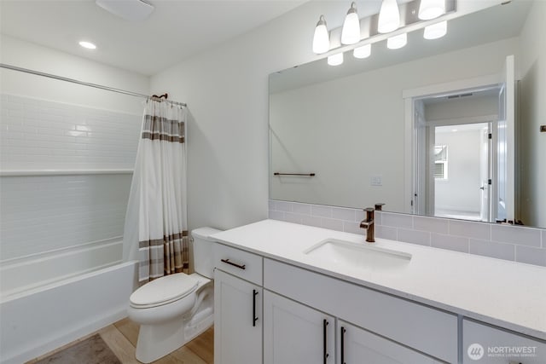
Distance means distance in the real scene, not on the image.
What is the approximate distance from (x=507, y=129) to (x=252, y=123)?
58.6 inches

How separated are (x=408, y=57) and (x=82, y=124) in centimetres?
293

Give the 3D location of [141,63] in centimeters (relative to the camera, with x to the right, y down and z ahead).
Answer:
(-141, -127, 254)

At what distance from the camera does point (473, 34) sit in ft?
3.55

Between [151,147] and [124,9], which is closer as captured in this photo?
[124,9]

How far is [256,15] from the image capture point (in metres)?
1.71

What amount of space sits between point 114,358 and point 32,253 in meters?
1.36

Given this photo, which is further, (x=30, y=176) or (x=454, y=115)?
(x=30, y=176)

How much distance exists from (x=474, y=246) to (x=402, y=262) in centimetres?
33

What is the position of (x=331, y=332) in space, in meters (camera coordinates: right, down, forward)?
(0.22, 0.57, 0.90)

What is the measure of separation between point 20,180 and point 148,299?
67.4 inches

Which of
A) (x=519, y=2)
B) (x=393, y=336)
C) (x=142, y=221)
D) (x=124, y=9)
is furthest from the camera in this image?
(x=142, y=221)

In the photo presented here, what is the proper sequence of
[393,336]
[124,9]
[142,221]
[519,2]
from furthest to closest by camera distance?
[142,221] → [124,9] → [519,2] → [393,336]

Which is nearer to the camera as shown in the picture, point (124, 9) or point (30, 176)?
point (124, 9)

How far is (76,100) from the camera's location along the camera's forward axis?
241 centimetres

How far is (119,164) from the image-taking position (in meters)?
2.72

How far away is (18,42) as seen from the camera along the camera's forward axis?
2.06 meters

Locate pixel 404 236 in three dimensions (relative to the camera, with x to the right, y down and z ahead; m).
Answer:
(0.70, 0.29, 1.26)

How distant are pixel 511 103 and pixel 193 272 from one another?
2.58 metres

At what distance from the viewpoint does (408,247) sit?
117 cm

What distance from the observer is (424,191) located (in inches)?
48.2

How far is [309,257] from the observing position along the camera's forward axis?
1041 mm

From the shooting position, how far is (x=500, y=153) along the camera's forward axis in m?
1.04
